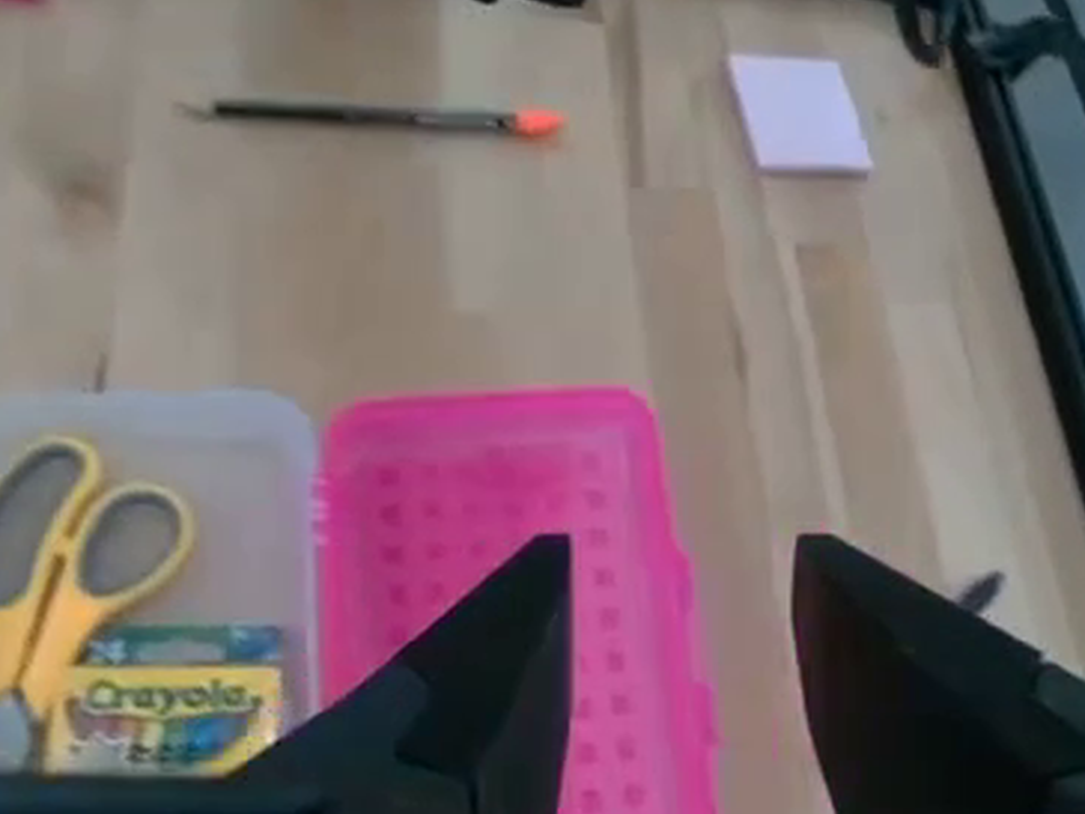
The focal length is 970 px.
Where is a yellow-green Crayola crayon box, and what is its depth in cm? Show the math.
Pixel: (168, 711)
Opposite edges: (58, 702), (281, 702)
Size in pixels = 281 − 58 = 223 px
Actual size ≈ 6.9 cm
Depth = focal length × actual size / size in pixels = 970 × 6.9 / 223 = 30.0 cm
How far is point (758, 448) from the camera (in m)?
0.47
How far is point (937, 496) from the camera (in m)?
0.49
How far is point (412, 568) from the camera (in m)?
0.39
